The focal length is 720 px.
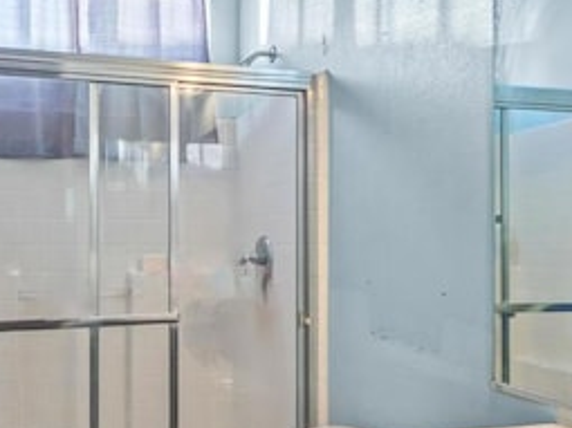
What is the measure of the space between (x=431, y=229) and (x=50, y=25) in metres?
1.96

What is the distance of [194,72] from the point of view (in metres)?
2.37

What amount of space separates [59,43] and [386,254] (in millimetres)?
1766

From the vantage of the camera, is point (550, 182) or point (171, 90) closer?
point (550, 182)

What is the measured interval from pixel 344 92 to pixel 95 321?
1081mm

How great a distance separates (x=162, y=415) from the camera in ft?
7.86

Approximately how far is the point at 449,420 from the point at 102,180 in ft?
4.22

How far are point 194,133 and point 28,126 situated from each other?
1.79 feet

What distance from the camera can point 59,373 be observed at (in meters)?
2.28

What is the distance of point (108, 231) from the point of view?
2.31 meters

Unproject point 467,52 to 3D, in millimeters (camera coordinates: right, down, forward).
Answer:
(403, -365, 1689)

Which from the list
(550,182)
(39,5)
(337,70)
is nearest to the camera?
(550,182)

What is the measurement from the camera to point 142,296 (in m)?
2.35

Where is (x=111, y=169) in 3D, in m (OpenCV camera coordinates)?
(-0.58, -0.15, 2.33)

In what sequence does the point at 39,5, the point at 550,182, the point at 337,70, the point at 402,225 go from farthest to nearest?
the point at 39,5 > the point at 337,70 > the point at 402,225 > the point at 550,182

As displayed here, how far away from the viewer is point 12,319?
7.19 ft

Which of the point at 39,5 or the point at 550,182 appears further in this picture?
the point at 39,5

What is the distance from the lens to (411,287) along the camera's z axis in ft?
6.23

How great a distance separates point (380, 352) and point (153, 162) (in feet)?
3.12

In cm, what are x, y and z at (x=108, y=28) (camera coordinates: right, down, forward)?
(-77, -80, 306)

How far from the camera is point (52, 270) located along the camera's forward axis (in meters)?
2.25

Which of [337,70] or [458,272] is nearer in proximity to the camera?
[458,272]

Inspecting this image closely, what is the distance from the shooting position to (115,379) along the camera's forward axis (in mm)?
2336
